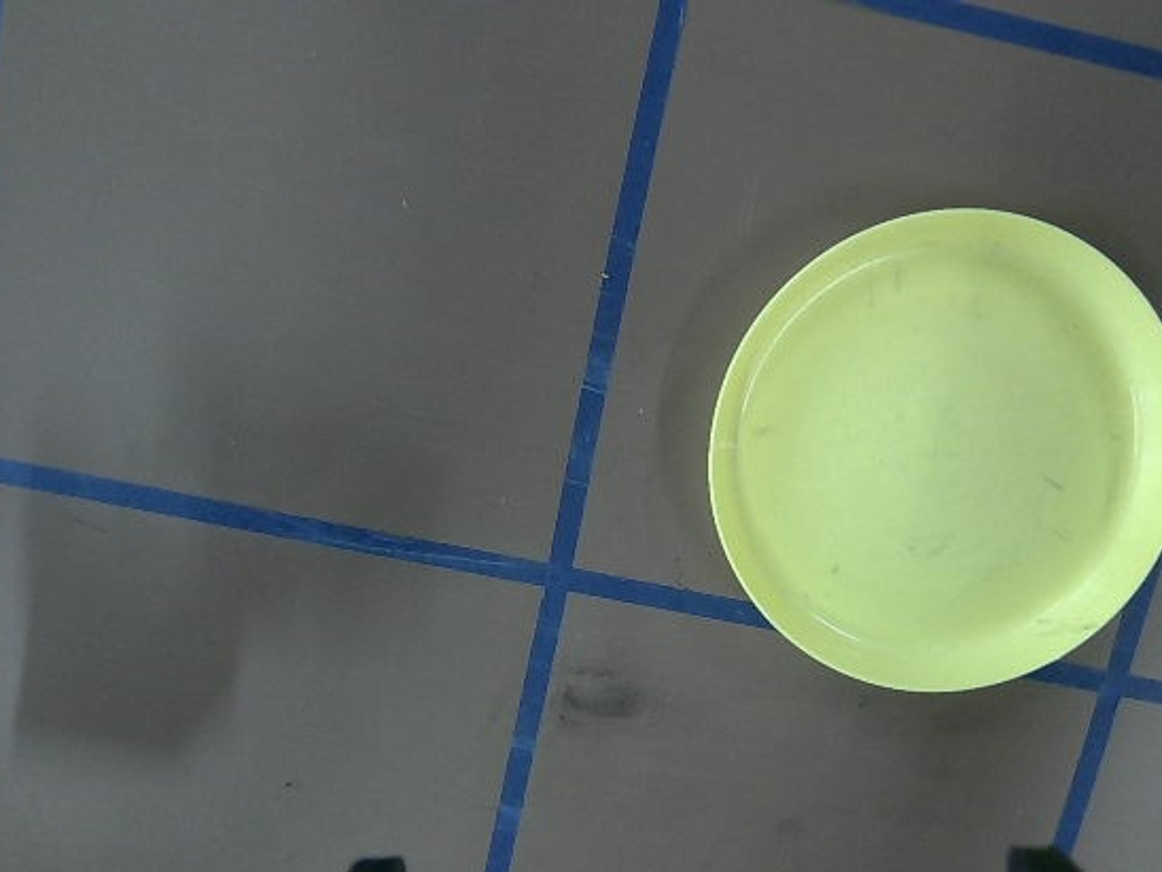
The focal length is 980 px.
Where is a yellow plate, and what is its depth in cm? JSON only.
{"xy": [953, 446], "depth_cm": 38.8}
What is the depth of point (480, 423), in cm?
38.3
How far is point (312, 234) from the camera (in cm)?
36.8
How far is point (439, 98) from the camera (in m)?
0.361
